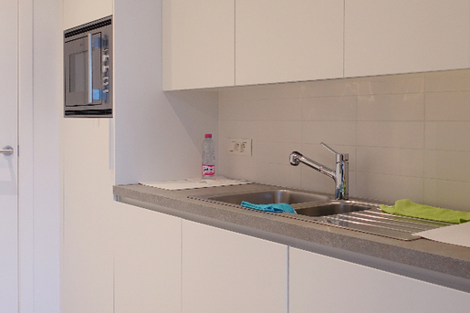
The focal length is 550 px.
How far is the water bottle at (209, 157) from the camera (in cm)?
277.2
